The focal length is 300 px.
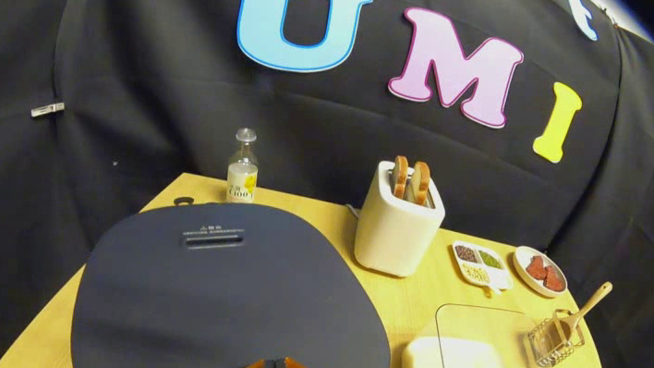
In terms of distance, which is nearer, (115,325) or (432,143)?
(115,325)

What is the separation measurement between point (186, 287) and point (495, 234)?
100.6cm

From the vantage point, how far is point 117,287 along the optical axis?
15.2 centimetres

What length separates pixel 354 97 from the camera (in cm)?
72.1

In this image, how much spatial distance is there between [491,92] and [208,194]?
0.834 meters

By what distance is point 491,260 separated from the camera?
67.1 cm

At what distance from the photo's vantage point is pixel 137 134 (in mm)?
692

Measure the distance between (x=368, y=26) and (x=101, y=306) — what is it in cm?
78.9

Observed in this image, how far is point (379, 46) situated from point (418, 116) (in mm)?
229

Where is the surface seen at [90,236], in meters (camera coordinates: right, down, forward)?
(-0.767, 0.168, 0.721)

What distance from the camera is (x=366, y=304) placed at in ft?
0.640

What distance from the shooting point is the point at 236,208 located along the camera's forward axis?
0.255 m

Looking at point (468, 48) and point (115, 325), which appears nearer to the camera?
point (115, 325)

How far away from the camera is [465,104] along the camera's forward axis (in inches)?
28.56

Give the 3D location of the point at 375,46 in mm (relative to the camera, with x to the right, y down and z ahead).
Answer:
(136, -395, 668)

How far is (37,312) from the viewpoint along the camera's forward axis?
47.5 centimetres

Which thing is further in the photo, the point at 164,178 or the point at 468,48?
the point at 164,178

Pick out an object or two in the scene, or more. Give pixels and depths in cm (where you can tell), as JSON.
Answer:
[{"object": "wooden spoon", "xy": [587, 302]}, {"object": "white rice box", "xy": [454, 365], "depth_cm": 32.1}, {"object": "rice cooker", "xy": [215, 305], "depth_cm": 16.5}, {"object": "white toaster", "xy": [395, 222], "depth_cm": 49.7}, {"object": "wire chopstick holder", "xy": [553, 342]}, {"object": "small bottle", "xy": [241, 166], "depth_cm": 60.2}]
